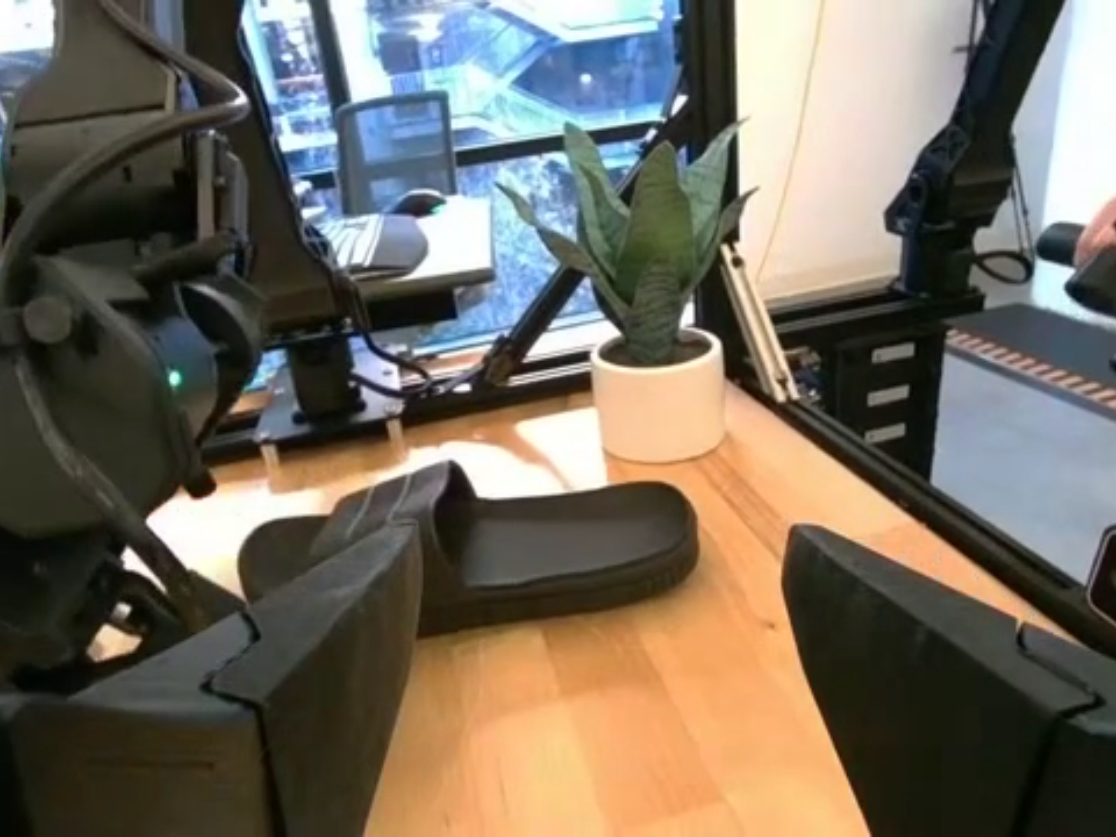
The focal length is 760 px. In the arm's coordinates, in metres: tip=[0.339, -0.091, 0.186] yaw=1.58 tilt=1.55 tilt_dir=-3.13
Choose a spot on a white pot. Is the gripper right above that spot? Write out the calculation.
White pot: at (659, 405)
Spot straight below the gripper: below the image
Error right in the image ≈ 0.057 m
Error up in the image ≈ 0.406 m
Image right, in the arm's axes = (cos(yaw), sin(yaw)) = (cos(1.58), sin(1.58)) = (-0.009, 1.000)
Image up, in the arm's axes = (-sin(yaw), cos(yaw)) = (-1.000, -0.009)
Move = error right × image right + error up × image up = 0.057 × (-0.009, 1.000) + 0.406 × (-1.000, -0.009) = (-0.407, 0.053) m
Goal = tip + move = (0.339, -0.091) + (-0.407, 0.053) = (-0.068, -0.038) m
Length of the move = √((-0.407)² + 0.053²) = 0.410 m
Lined up (within 0.02 m)? 0.410 ≥ 0.02, so no
